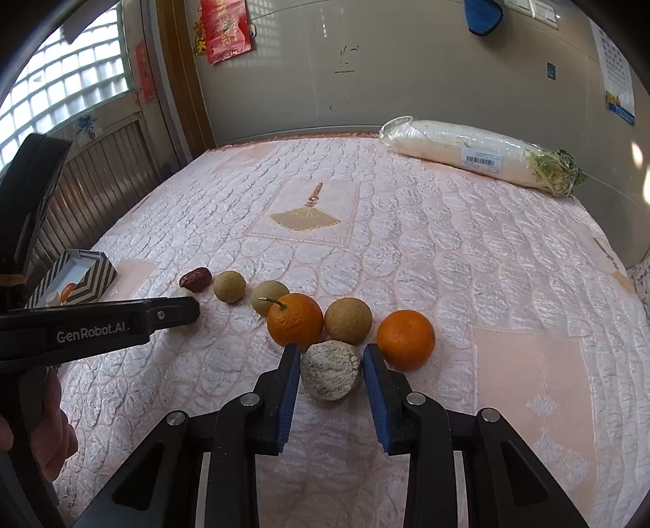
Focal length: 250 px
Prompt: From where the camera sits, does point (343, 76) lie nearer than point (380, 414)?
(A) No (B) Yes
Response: (A) No

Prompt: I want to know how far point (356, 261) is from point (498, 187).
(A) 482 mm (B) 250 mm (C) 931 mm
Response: (B) 250 mm

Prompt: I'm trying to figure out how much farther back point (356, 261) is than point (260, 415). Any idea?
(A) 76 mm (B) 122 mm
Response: (B) 122 mm

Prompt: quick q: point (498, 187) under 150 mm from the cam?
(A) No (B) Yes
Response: (A) No

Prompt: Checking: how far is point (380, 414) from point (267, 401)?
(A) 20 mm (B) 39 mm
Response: (B) 39 mm

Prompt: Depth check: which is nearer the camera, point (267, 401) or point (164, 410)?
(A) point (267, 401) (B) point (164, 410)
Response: (A) point (267, 401)

